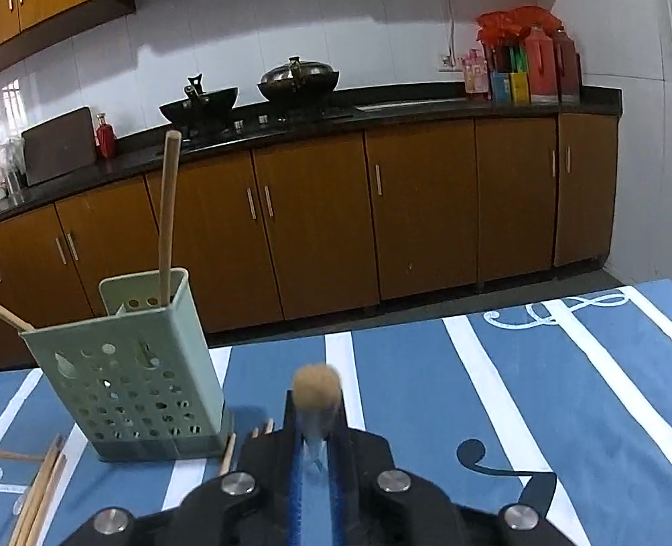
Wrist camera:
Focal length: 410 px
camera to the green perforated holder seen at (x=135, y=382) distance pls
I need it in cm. The depth is 26.1 cm.
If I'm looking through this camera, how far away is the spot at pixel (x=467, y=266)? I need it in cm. About 159.9 cm from the camera.
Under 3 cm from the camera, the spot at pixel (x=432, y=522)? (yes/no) no
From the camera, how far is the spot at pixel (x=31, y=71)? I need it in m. Close to 1.464 m.
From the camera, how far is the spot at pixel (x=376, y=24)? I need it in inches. About 65.8 in.
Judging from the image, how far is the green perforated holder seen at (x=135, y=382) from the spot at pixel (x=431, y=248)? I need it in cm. Close to 139.1 cm.
